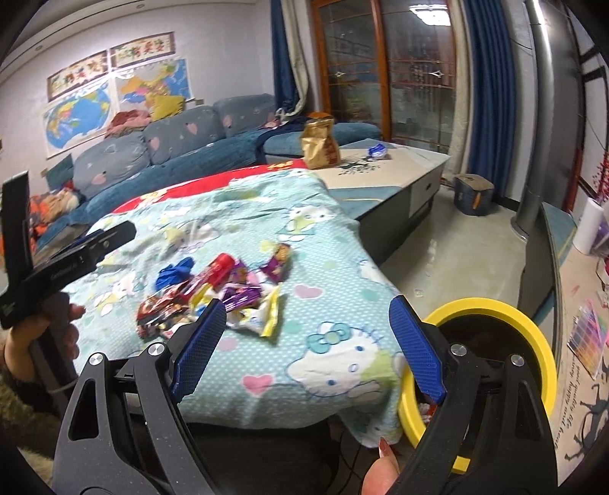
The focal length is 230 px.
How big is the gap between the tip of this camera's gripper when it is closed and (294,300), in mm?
152

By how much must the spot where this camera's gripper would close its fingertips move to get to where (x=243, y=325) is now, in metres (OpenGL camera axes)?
(-0.066, -0.052, -0.103)

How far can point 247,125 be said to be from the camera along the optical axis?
2687 mm

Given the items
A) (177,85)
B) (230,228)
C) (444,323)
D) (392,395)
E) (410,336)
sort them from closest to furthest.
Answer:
(410,336) < (392,395) < (444,323) < (230,228) < (177,85)

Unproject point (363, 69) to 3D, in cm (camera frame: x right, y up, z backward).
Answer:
(64.8, 189.3, -200.0)

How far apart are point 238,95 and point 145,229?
313.2cm

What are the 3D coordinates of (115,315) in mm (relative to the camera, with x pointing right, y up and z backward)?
(-297, -114, -266)

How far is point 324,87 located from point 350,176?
2.11m

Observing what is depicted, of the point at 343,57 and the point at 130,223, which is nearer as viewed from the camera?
the point at 130,223

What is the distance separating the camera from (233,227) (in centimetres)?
43.9

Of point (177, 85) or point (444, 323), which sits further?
point (177, 85)

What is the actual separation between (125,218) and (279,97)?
8.345 ft

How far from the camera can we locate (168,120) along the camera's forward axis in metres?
2.11

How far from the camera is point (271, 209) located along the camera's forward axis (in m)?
0.45

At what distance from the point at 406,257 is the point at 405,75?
193.9 centimetres

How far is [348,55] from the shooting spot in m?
2.01

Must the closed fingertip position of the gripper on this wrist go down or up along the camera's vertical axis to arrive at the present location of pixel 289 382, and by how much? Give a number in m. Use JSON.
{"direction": "down", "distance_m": 0.097}

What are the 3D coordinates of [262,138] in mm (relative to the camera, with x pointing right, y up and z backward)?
(-417, 1035, -2164)

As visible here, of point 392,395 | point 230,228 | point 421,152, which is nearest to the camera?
point 392,395

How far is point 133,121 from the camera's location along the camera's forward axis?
6.170 ft

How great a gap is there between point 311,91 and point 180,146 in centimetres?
168.0

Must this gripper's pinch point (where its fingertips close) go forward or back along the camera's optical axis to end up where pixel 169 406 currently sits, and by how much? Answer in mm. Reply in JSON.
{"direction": "back", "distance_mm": 83}

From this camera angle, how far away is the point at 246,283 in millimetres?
271

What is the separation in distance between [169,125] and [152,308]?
268.4 cm

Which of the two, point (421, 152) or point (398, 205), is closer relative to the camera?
point (398, 205)

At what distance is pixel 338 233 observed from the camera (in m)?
0.39

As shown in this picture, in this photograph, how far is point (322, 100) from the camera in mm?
2498
